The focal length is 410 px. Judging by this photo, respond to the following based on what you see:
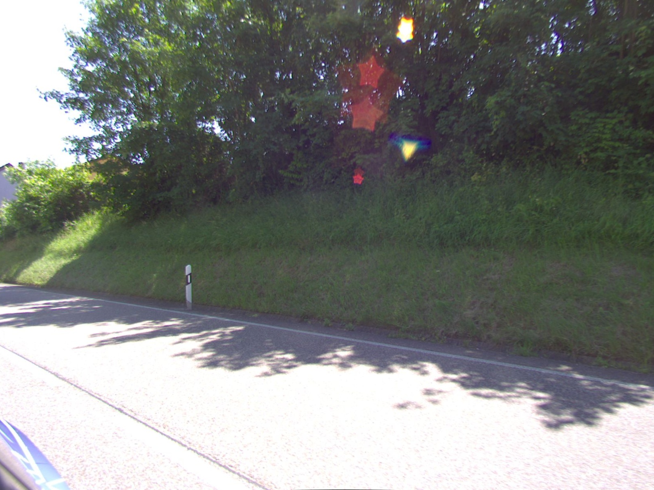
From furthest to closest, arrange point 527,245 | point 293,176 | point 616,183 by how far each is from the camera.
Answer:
1. point 293,176
2. point 616,183
3. point 527,245

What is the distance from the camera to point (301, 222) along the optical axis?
11.9 m

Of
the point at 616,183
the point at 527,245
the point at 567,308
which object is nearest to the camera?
the point at 567,308

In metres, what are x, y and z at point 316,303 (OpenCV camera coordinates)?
(-0.20, 1.23, 8.78)

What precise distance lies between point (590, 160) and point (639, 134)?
1.01 m

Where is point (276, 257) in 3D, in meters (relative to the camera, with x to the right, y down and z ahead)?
(-1.34, 0.33, 11.13)

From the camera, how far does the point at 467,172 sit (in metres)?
10.1

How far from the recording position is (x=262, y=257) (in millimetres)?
11544

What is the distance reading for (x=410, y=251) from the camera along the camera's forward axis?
8.73 m

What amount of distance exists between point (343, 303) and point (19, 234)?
24846mm

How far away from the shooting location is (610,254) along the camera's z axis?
6362 millimetres

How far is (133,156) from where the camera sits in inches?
762

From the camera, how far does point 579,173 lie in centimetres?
811

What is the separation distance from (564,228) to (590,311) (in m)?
2.00

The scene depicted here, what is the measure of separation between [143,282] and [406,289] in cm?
981

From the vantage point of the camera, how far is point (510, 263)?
7098 mm

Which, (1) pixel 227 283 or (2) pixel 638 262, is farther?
(1) pixel 227 283

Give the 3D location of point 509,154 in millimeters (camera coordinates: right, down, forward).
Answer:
(4742, -2277, 10341)

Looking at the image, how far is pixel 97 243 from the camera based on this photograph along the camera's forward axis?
61.3 ft

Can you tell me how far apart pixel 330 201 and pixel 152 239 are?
7982 mm

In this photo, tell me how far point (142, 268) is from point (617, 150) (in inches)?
567

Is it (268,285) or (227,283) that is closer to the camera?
(268,285)

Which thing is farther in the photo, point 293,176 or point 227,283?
point 293,176
